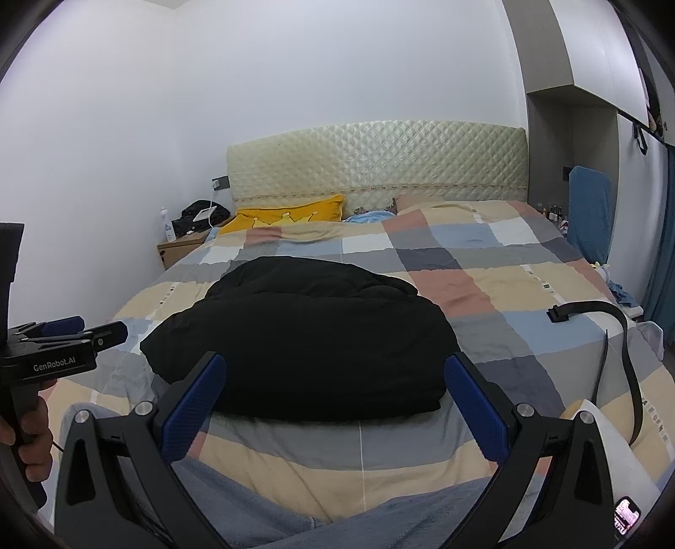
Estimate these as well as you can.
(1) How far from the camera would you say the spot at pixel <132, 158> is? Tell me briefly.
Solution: Somewhere near 106.1 cm.
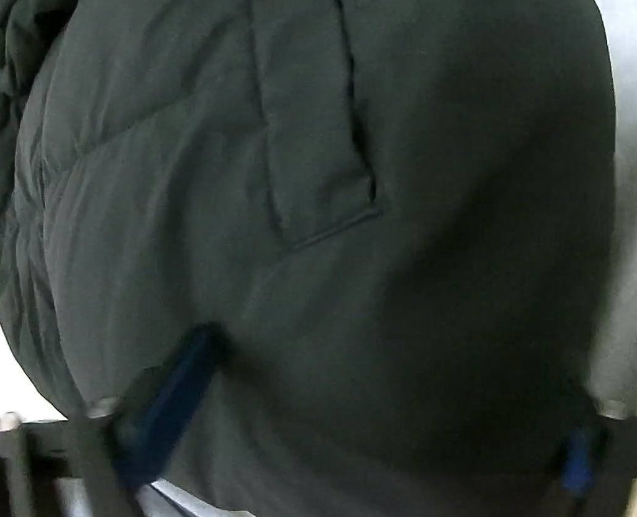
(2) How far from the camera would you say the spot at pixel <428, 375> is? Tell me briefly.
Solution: Somewhere near 7.5 cm.
